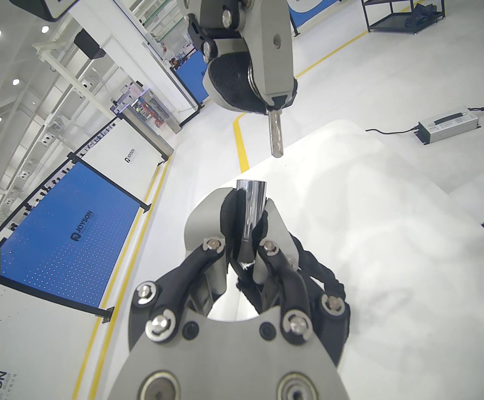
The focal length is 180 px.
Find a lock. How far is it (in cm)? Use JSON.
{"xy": [251, 202], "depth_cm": 10.4}
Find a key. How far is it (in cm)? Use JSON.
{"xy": [276, 133], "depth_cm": 10.8}
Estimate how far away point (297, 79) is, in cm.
247.5
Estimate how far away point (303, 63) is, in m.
2.68
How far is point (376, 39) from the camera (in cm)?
190.3
